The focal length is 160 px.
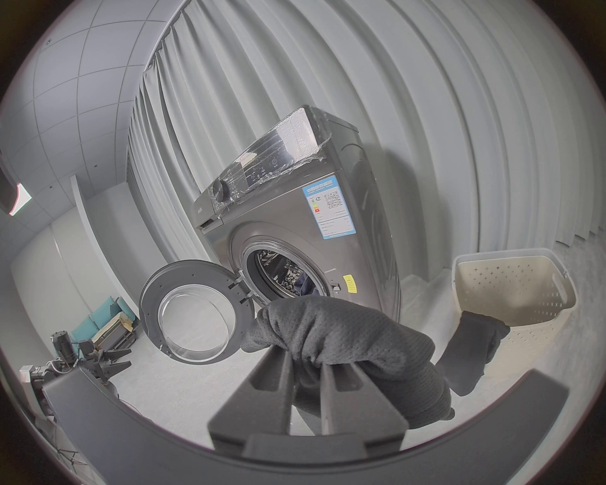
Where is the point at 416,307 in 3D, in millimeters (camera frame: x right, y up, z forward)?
(563, -325, 682)

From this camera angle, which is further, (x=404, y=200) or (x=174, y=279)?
(x=404, y=200)

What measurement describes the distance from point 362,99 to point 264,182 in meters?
0.66

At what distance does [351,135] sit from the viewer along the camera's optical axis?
0.40m

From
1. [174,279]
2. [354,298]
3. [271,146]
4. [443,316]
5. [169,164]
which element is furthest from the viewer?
[169,164]

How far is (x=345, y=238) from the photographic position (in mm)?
306

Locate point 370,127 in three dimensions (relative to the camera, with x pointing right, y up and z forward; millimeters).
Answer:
(300, 513, 608)

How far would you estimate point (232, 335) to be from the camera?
0.58 metres

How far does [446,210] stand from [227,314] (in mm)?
1075

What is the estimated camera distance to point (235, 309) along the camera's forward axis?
0.59 meters

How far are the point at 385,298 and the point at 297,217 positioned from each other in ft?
0.97

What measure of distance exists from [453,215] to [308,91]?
0.92 meters

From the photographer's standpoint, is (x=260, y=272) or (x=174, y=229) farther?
(x=174, y=229)

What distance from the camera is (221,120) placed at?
87.9cm

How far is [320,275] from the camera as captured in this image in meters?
0.40

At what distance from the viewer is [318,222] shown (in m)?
0.32

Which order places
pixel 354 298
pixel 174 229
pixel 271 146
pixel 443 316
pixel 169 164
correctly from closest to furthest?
1. pixel 271 146
2. pixel 354 298
3. pixel 443 316
4. pixel 169 164
5. pixel 174 229

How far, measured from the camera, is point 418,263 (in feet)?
2.59

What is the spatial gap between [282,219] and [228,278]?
14.53 inches

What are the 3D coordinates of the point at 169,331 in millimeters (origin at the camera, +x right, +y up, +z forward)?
(-507, -339, 465)

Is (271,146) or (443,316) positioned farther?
(443,316)

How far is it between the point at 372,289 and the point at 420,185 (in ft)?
1.78

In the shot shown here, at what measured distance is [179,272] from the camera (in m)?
0.48
